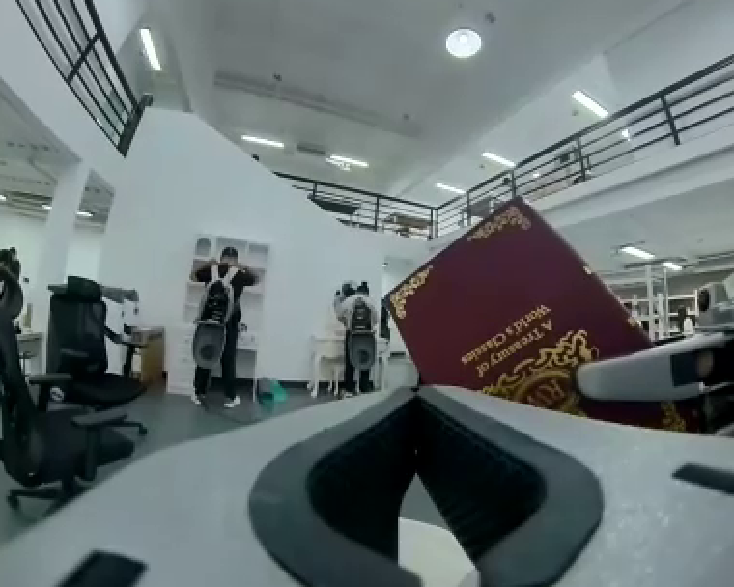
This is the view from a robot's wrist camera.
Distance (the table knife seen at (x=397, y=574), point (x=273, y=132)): No table knife in view
